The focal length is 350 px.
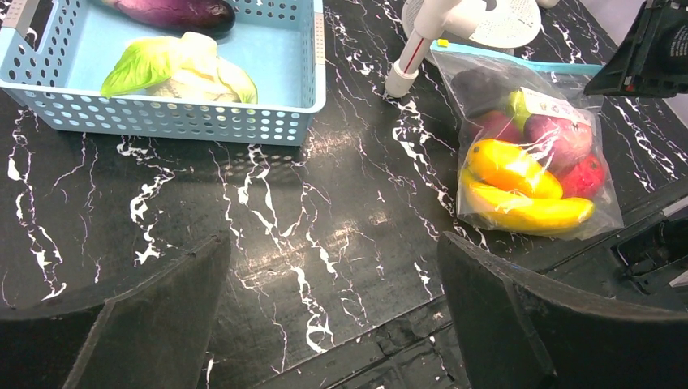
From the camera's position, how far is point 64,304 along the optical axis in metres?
0.073

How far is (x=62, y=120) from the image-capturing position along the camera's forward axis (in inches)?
13.72

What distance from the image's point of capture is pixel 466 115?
17.37 inches

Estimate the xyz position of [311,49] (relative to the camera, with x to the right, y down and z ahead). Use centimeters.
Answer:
(-3.1, -17.6, 41.3)

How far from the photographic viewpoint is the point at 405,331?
37.3cm

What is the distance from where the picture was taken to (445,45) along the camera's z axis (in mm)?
432

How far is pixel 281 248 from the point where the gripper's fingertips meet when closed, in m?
0.236

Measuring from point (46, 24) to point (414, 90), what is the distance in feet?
1.443

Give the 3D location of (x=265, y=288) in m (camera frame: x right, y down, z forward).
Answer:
(-0.073, 0.091, 0.356)

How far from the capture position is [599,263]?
0.458 metres

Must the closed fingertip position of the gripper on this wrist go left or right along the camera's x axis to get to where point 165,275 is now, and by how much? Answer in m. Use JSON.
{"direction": "left", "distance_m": 0.045}

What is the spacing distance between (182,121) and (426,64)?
1.189 ft

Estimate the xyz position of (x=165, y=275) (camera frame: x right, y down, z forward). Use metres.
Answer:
(-0.047, 0.021, 0.095)

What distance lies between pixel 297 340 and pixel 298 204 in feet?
0.471

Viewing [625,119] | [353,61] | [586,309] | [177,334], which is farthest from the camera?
[625,119]

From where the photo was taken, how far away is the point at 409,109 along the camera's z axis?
48.7 centimetres

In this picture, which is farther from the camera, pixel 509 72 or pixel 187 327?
pixel 509 72

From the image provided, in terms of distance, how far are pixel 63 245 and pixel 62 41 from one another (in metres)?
0.228

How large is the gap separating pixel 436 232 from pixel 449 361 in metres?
0.143

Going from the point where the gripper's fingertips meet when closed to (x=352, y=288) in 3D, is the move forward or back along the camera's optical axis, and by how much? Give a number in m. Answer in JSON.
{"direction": "forward", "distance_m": 0.225}

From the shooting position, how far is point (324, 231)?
0.392 metres

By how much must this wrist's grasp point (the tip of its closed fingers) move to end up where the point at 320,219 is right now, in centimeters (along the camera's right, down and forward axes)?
(-1.8, 0.6, 24.8)

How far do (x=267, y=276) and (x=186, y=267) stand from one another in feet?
0.853

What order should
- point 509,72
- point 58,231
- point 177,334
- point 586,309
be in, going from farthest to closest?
1. point 509,72
2. point 58,231
3. point 177,334
4. point 586,309

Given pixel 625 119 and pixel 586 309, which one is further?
pixel 625 119

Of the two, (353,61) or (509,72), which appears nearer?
(509,72)

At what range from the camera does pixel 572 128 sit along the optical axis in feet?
1.260
